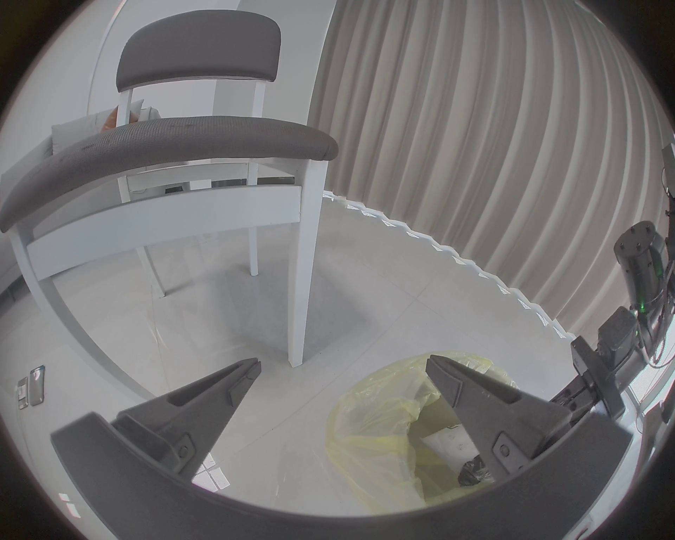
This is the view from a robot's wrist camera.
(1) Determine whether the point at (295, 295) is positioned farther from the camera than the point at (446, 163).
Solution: nope
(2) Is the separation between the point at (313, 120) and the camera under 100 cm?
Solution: nope
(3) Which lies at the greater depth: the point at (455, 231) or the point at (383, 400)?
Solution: point at (455, 231)
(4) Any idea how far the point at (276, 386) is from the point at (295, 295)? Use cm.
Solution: 25.1
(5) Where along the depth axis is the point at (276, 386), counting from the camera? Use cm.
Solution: 35.7
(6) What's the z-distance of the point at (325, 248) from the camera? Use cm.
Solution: 89.1
